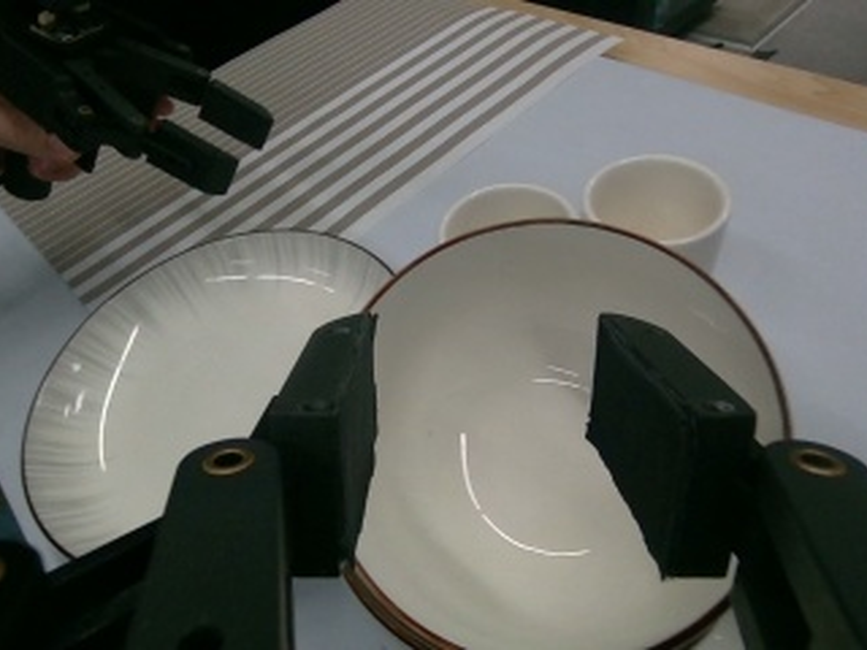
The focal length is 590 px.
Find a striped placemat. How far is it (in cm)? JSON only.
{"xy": [396, 77], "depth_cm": 50.2}
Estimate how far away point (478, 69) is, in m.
0.490
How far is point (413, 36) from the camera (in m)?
0.546
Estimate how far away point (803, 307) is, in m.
0.295
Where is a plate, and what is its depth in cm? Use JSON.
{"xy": [174, 364], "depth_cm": 31.7}
